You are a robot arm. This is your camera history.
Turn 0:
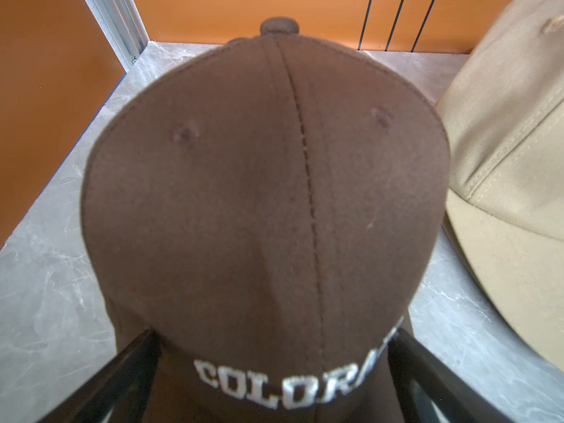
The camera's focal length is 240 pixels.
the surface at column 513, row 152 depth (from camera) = 0.144m.
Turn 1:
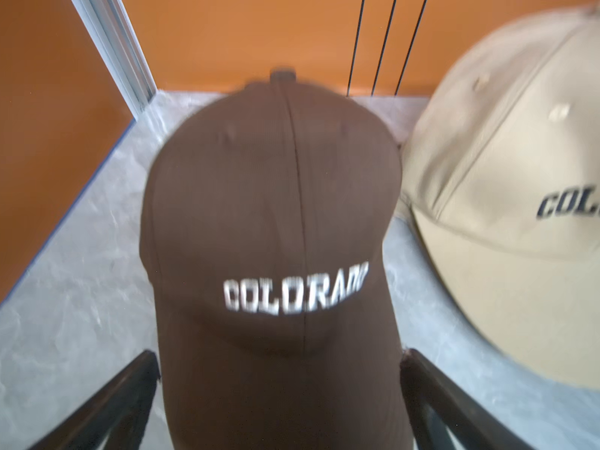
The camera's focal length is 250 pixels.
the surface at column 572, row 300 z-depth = 0.183m.
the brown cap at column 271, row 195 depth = 0.108m.
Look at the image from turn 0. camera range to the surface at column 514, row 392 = 0.143m.
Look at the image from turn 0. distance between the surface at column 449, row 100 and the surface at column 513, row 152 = 0.051m.
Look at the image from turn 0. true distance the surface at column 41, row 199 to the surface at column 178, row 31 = 0.284m.
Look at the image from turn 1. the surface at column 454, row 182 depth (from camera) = 0.198m.
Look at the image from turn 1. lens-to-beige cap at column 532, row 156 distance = 0.174m.
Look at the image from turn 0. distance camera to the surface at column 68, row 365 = 0.148m.
